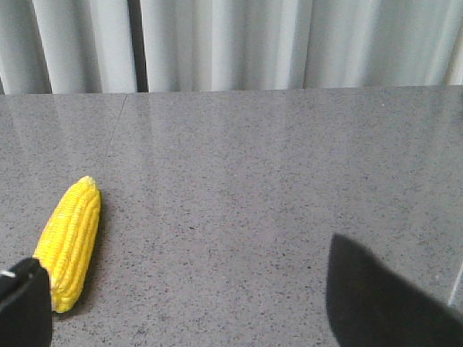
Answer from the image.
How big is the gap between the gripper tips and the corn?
~300 mm
